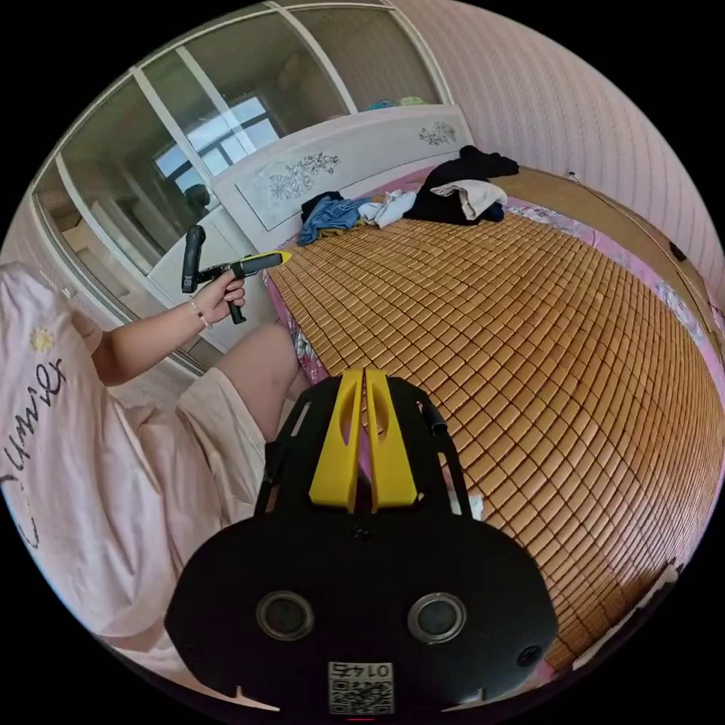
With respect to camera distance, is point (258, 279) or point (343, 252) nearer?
point (343, 252)

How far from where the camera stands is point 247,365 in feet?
1.30

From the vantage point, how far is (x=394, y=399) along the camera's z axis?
94mm

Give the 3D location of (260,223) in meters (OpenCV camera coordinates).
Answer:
(-0.509, -0.732, 0.824)

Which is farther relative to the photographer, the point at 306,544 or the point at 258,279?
the point at 258,279

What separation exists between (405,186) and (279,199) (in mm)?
659

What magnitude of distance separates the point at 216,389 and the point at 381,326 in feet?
1.08

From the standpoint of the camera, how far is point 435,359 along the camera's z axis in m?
0.33

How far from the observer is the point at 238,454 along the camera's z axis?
28.7cm

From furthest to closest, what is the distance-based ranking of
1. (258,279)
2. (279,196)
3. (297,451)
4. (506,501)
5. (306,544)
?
(258,279)
(279,196)
(506,501)
(297,451)
(306,544)

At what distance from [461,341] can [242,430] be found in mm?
397

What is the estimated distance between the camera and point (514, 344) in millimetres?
288

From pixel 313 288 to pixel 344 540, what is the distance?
23.88 inches

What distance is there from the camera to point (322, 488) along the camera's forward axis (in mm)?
60

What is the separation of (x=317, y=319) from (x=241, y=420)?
27.9 centimetres

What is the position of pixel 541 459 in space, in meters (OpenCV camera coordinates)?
(0.226, 0.112, 0.199)

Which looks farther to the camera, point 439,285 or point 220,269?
point 439,285

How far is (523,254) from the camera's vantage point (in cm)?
37.8

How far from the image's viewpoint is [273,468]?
6.5 cm

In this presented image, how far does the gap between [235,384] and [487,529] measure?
419 millimetres

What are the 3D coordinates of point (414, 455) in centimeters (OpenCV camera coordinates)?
(1.8, 3.0, 7.0)

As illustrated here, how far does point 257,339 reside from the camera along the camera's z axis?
0.45 metres

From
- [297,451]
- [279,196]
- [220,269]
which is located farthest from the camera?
[279,196]
